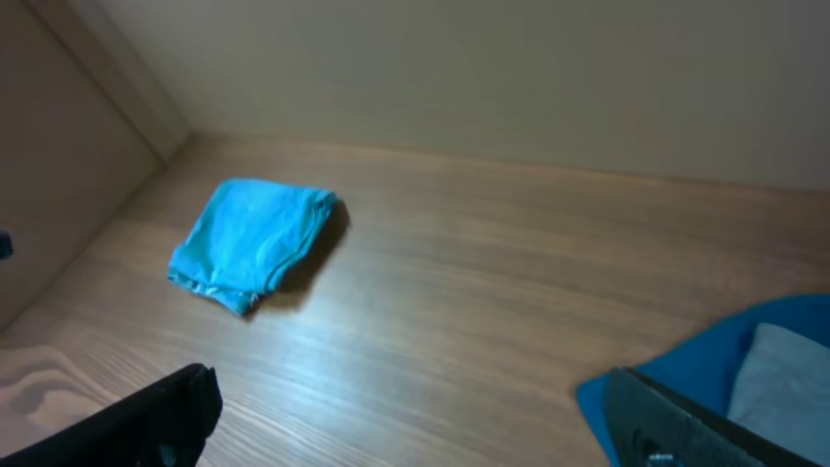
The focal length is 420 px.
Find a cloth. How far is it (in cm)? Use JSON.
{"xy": [261, 222], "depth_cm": 73.0}
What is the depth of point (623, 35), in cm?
49.0
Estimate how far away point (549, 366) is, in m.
0.51
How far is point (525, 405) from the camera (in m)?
0.49
